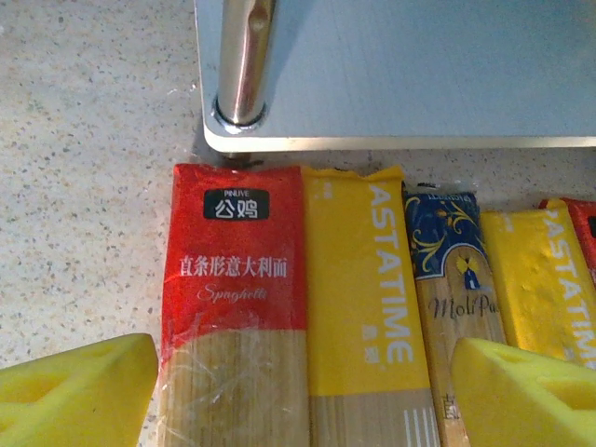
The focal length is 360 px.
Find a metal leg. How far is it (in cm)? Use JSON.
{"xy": [247, 18], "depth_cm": 14.4}
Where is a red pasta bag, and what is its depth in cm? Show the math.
Location: (235, 388)
Opposite edges: (163, 305), (304, 305)
Size in pixels = 304 - 163 = 141 px
Physical size ≈ 8.1 cm
Depth = focal length × physical size / size in pixels = 360 × 8.1 / 141 = 20.7 cm
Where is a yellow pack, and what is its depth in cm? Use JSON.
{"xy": [543, 283], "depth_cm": 25.8}
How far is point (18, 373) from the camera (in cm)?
6.9
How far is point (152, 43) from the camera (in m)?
0.281
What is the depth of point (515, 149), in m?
0.333
